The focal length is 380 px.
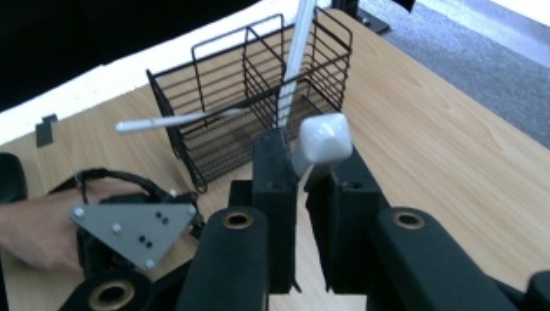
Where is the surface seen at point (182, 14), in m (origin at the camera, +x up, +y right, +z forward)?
(0.520, -0.342, 1.367)

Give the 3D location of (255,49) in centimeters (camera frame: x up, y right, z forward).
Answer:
(17.3, -3.2, 61.3)

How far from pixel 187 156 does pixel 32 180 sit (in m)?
0.220

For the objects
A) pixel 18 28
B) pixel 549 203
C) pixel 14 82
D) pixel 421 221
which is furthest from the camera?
pixel 14 82

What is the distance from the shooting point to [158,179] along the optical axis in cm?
45.9

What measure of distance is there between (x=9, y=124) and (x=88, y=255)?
1.438 metres

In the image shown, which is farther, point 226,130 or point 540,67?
point 540,67

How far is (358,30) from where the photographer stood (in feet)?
2.101

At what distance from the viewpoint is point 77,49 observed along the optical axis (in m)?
1.204

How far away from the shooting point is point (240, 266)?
0.203 ft

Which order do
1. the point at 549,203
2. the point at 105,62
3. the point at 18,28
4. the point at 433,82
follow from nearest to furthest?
1. the point at 549,203
2. the point at 433,82
3. the point at 18,28
4. the point at 105,62

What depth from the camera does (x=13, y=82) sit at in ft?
3.732

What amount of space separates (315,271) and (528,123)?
1.290m

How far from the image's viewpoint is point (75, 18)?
113.5 cm

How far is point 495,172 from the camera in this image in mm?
450

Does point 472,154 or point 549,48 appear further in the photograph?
point 549,48

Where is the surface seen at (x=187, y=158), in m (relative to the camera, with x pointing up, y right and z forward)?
(-0.003, -0.094, 0.404)

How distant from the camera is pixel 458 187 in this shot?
43.9cm

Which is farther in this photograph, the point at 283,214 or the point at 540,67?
the point at 540,67

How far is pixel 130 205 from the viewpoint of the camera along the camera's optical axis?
282 millimetres

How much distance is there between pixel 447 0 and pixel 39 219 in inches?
79.61

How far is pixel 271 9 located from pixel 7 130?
47.87 inches

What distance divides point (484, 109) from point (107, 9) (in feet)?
3.687
